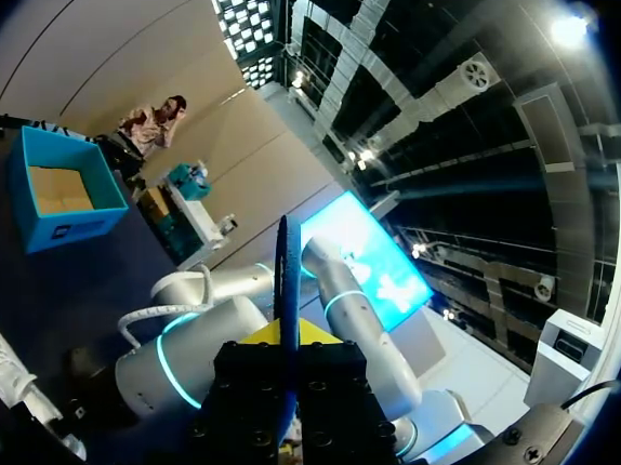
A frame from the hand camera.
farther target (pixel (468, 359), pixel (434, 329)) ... pixel (434, 329)
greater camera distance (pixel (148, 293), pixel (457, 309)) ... pixel (457, 309)
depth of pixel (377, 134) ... 16.0 feet
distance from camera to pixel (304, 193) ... 7.3 feet
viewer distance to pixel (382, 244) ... 5.2 feet
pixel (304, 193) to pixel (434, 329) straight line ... 7.1 feet
